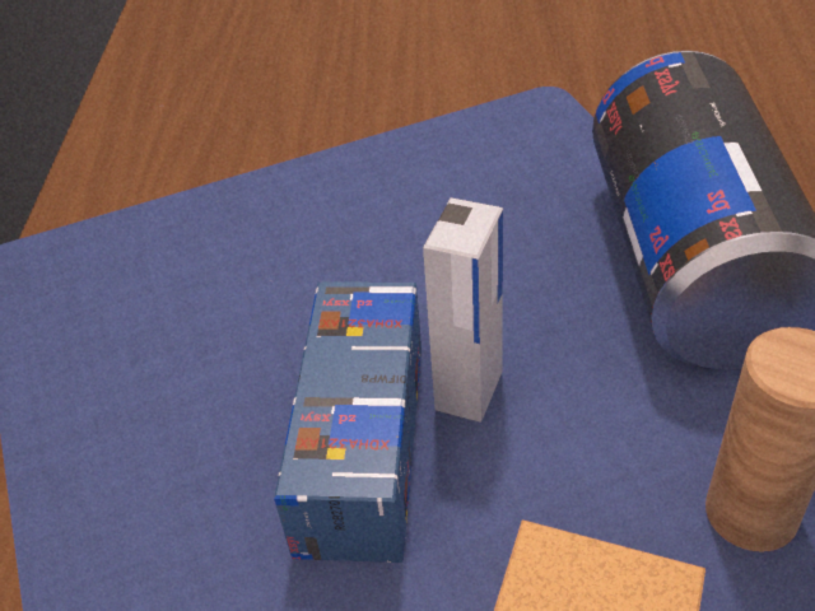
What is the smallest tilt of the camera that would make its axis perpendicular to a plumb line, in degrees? 45 degrees.
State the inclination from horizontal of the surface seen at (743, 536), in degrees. 90 degrees.
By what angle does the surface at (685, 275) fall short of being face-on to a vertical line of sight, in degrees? 64 degrees.
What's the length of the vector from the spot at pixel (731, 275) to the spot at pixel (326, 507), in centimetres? 15.2 centimetres.
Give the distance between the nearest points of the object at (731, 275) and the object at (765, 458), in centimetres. 4.3 centimetres.
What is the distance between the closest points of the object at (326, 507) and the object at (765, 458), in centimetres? 9.8 centimetres.
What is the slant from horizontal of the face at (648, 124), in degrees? 38 degrees.
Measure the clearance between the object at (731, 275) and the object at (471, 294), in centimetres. 5.1 centimetres.
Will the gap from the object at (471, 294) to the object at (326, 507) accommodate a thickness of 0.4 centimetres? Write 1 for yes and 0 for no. 1
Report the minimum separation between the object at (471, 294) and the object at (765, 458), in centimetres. 8.0 centimetres.
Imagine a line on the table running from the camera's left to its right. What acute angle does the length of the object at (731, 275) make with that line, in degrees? 87 degrees.
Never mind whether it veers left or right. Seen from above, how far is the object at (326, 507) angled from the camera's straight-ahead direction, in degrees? 8 degrees.
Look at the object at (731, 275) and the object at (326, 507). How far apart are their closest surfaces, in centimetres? 8.1 centimetres.
